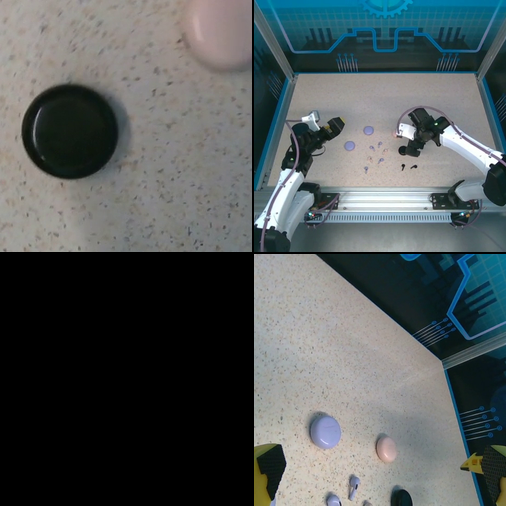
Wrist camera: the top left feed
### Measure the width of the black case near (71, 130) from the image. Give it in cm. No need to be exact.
5

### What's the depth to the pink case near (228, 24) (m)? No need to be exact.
0.19

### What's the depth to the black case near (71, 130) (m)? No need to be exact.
0.18

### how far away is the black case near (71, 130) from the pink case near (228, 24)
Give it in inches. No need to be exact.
4

